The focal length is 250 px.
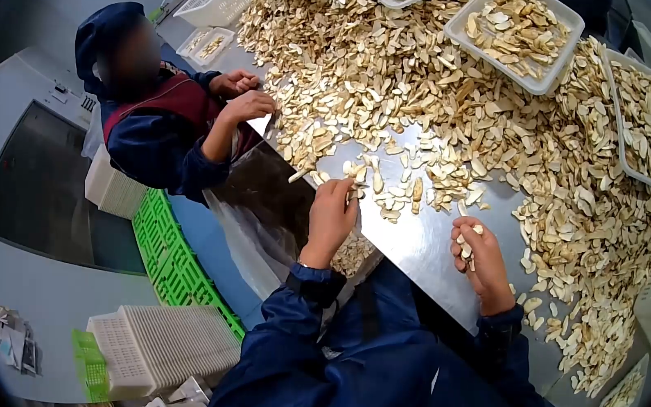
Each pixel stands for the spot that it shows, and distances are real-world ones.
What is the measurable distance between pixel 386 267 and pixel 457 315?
20.9 centimetres

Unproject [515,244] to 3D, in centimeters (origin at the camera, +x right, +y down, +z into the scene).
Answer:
(34.2, 8.1, 35.2)

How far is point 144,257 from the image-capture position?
1.871 metres

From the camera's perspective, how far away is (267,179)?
85.8cm

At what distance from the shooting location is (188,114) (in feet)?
1.980

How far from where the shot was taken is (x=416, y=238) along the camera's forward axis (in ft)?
1.400

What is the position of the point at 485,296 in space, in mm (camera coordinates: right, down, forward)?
(246, 149, 313)

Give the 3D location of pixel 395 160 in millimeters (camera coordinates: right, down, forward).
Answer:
(137, -84, 475)

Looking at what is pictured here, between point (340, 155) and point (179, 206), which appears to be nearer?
point (340, 155)

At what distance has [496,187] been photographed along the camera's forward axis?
0.391 m

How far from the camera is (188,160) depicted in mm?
558

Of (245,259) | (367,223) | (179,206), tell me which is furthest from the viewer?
(179,206)

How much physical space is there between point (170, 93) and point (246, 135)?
0.283 meters

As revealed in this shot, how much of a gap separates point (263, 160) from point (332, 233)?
49.7 centimetres

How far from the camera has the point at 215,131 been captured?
55.4 cm

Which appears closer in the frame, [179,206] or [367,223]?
[367,223]

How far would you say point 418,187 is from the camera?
1.456 ft

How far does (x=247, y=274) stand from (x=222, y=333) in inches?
30.00

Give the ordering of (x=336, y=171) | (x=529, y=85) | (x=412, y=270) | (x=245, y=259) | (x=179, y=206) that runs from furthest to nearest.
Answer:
(x=179, y=206)
(x=245, y=259)
(x=336, y=171)
(x=412, y=270)
(x=529, y=85)

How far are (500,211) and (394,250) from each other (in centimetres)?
21.7

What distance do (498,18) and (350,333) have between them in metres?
0.635

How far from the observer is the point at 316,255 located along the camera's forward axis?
40.6cm
